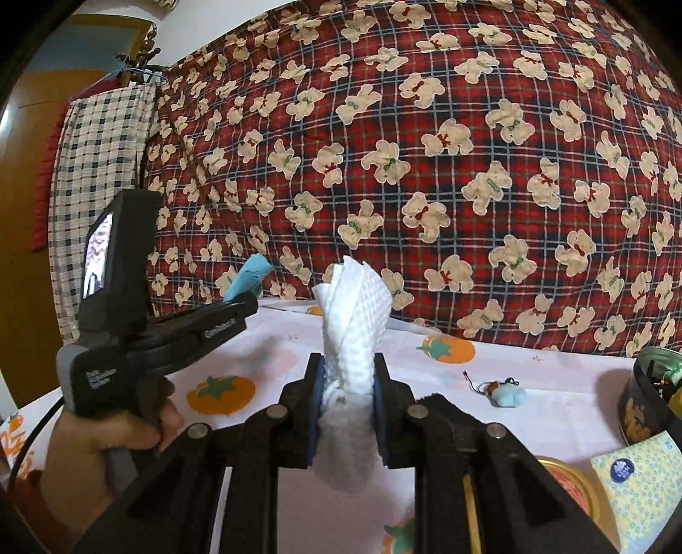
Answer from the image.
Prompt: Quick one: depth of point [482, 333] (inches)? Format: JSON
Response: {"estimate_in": 15.2}

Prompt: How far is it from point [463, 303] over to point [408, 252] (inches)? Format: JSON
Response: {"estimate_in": 4.6}

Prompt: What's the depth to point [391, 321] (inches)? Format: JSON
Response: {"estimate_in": 17.6}

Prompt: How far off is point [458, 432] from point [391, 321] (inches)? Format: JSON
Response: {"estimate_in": 15.0}

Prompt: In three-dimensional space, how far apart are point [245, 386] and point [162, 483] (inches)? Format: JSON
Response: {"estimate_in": 10.2}

